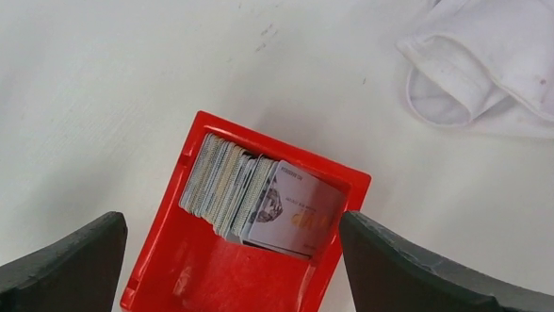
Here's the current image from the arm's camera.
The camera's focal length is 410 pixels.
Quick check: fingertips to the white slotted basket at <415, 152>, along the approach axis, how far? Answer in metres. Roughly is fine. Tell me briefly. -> I can't tell, because I don't see any white slotted basket.
